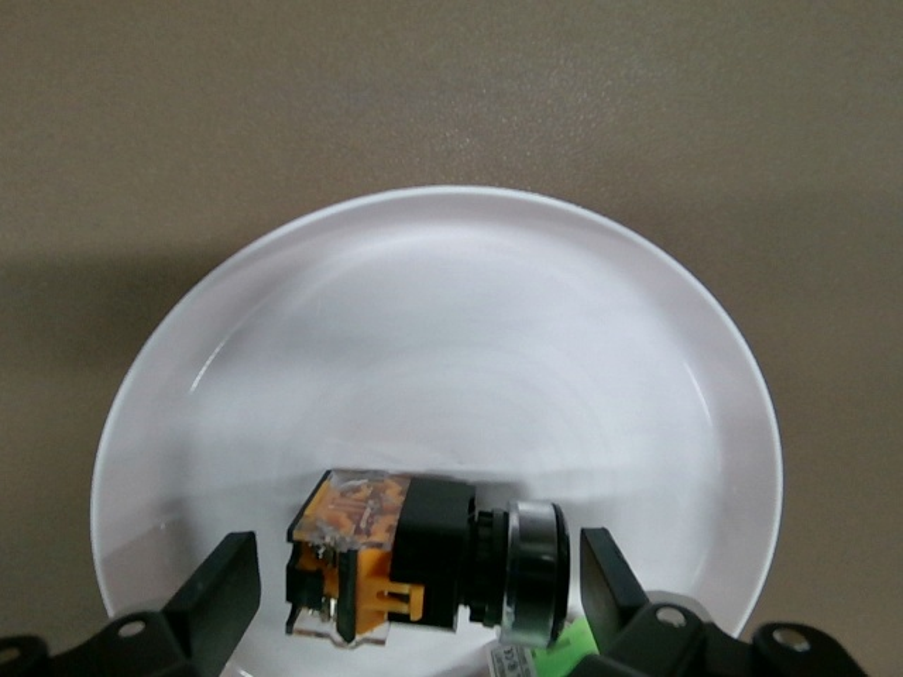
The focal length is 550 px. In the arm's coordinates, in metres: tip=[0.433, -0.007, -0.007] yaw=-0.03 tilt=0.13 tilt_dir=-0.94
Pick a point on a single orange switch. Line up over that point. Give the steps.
Single orange switch: pixel (422, 559)
Spot straight below the gripper: (418, 539)
Offset right in the image ~ -0.001 m
Offset up in the image ~ 0.018 m, ignoring height (the point only appears below the landing spot because of the viewpoint)
Image right, in the arm's axes = (cos(yaw), sin(yaw)) = (cos(-0.03), sin(-0.03)) = (1.000, -0.030)
Image up, in the arm's axes = (-sin(yaw), cos(yaw)) = (0.030, 1.000)
Move = offset right * image right + offset up * image up = -0.001 * (1.000, -0.030) + 0.018 * (0.030, 1.000) = (0.000, 0.018) m
Goal = tip + move = (0.433, -0.007) + (0.000, 0.018) = (0.433, 0.011) m
Length of the move = sqrt(0.000**2 + 0.018**2) = 0.018 m
Lined up before the move (within 0.02 m)? 0.018 < 0.02, so yes
